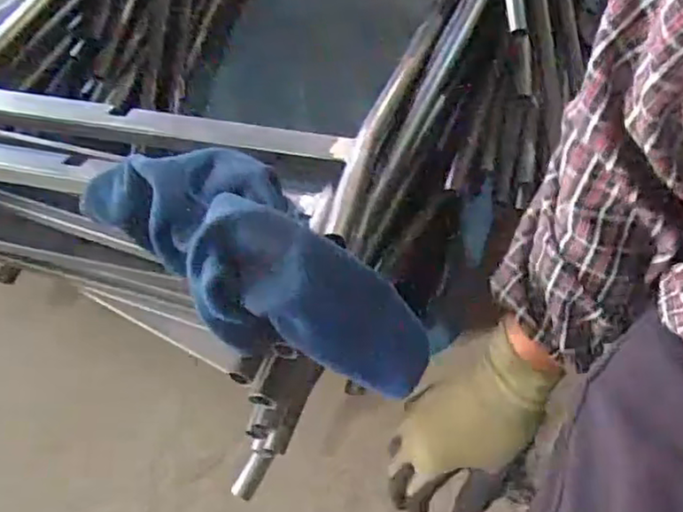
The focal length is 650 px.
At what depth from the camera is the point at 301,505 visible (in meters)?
0.754

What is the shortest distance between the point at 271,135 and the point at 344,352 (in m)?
0.201

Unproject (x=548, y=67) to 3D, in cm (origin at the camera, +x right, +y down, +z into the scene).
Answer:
(22.7, -20.6, 70.0)

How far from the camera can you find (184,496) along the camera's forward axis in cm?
76.3

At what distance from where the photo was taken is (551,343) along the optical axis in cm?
42.1

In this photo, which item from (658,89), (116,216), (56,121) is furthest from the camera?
(56,121)

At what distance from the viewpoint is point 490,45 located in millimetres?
665

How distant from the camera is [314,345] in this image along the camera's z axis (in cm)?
38.4

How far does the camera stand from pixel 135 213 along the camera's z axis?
1.549 ft

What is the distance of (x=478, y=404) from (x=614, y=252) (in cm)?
17.1

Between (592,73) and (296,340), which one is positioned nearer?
(592,73)

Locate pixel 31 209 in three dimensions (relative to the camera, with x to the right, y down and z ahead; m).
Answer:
(-0.272, -0.041, 0.593)

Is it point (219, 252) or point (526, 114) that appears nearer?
point (219, 252)

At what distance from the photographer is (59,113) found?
535 millimetres

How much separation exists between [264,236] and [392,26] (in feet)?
2.443

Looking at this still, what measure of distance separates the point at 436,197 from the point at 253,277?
1.061 feet

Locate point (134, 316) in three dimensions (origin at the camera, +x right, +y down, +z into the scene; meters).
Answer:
(-0.200, 0.059, 0.645)

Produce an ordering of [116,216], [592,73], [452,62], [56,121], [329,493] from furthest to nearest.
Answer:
[329,493]
[452,62]
[56,121]
[116,216]
[592,73]

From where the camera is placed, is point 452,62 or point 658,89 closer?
point 658,89

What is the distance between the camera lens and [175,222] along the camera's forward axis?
0.460 meters

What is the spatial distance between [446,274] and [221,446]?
34.8 centimetres

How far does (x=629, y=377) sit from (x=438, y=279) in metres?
0.333

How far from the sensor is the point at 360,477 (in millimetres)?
756
